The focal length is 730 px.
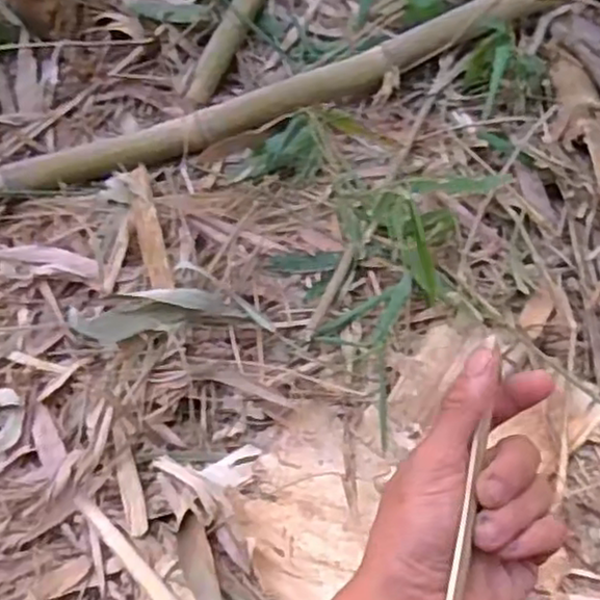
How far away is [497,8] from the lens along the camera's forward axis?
1285 mm

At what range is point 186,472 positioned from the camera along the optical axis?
88.8 cm

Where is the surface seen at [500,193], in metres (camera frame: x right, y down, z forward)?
(0.314, -0.166, 1.127)

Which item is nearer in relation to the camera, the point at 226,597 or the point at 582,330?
the point at 226,597

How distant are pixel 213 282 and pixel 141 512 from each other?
320 millimetres

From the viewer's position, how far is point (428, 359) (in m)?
0.990

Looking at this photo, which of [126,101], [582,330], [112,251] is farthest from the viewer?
[126,101]

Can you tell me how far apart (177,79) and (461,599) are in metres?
1.173

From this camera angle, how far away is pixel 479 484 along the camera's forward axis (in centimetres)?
33.2

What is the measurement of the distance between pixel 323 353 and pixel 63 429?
34.8 cm

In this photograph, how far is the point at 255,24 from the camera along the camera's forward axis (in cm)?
139.7

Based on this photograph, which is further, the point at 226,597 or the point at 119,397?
the point at 119,397

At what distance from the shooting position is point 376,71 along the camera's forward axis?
1.300 m

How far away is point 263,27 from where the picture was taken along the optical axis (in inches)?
55.19

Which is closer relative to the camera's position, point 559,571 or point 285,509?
point 559,571

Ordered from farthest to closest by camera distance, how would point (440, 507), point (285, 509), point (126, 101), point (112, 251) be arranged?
point (126, 101) → point (112, 251) → point (285, 509) → point (440, 507)

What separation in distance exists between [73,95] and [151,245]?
1.427 feet

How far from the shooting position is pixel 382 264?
107.9 cm

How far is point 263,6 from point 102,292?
0.700 meters

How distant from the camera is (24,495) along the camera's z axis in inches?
35.13

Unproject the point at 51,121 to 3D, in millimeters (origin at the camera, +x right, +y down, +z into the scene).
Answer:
(-451, -325, 1327)

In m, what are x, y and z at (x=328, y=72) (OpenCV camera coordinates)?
(0.050, -0.407, 1.292)

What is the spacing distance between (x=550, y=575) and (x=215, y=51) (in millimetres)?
1056
